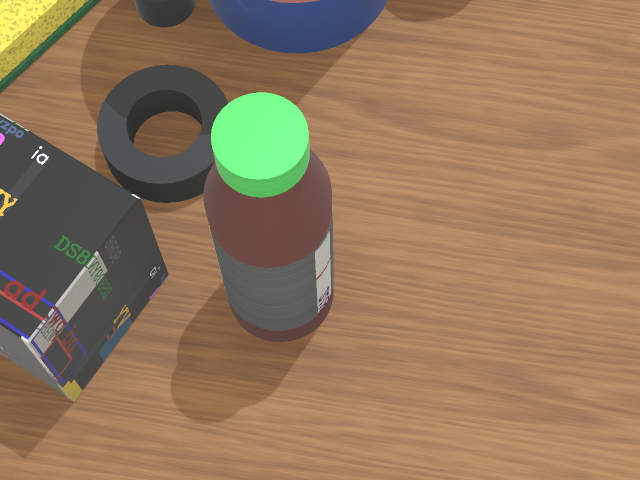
Seen from the camera, the bottle near (270, 218) lies at a depth of 15.3 in.
The vector from the bottle near (270, 218) to the surface at (268, 18) has a length of 6.2 in.
Measured from the camera, the surface at (514, 361) is 19.1 in away.
Given the surface at (261, 290) and the surface at (268, 18), the farther one from the lens is the surface at (268, 18).
